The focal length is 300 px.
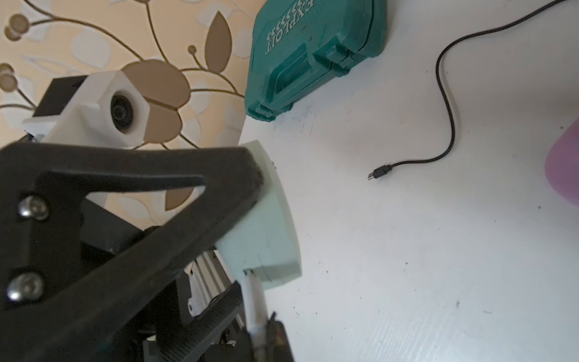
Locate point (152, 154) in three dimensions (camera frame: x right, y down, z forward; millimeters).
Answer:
(-41, -7, 84)

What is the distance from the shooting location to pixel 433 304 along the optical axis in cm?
23.4

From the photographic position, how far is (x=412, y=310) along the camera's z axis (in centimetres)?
24.5

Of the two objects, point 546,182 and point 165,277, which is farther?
point 546,182

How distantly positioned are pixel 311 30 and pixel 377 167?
171 mm

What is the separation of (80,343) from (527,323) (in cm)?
22.8

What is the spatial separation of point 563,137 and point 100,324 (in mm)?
226

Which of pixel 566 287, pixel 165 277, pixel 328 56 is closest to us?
pixel 165 277

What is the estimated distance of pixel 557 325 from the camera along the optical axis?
0.181 meters

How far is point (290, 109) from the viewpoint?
459 millimetres

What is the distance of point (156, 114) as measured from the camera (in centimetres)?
57.7

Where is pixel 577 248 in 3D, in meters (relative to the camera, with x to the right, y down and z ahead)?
(0.155, 0.034, 0.181)

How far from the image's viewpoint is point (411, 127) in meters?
0.279

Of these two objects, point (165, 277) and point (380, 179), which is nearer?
point (165, 277)

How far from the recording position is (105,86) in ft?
0.499

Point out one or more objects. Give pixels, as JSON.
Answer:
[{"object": "case", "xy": [260, 231]}, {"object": "white charging cable", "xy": [253, 305]}]

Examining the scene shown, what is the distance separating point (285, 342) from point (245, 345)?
0.039 feet

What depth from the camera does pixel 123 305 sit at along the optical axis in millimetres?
69
